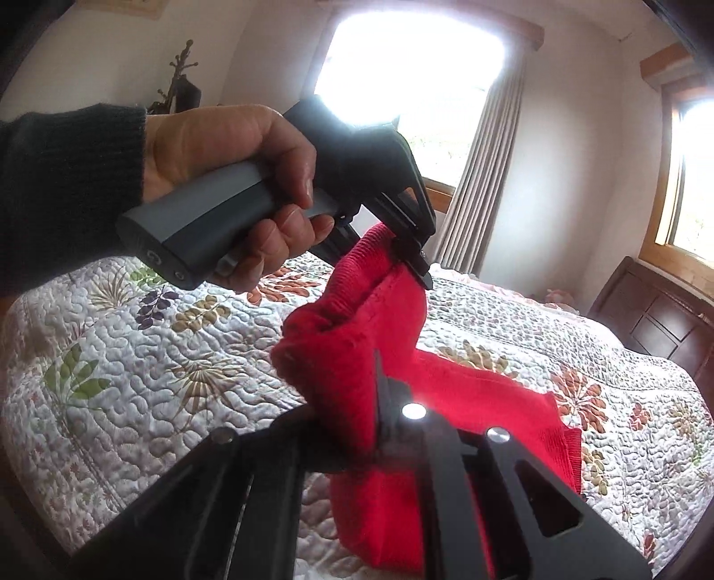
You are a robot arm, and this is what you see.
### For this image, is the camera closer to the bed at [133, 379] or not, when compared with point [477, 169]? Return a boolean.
true

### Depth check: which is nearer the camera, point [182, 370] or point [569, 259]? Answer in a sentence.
Of point [182, 370] and point [569, 259], the one in front from the camera's view is point [182, 370].

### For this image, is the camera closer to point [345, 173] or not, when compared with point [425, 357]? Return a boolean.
true

